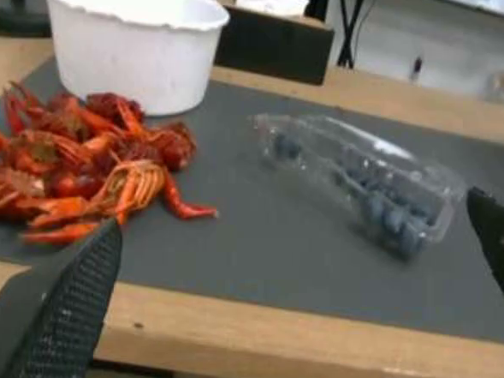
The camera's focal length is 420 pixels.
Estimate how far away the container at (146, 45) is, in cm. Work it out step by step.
True size ≈ 18.7 cm
Endpoints: (50, 21), (211, 61)
Size in pixels = √((211 - 50)² + (61 - 21)²) = 166 px
Distance from the camera = focal length × true size / size in pixels = 420 × 18.7 / 166 = 47.3 cm
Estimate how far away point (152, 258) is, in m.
0.316
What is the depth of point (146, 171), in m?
0.351
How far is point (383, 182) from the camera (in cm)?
42.6
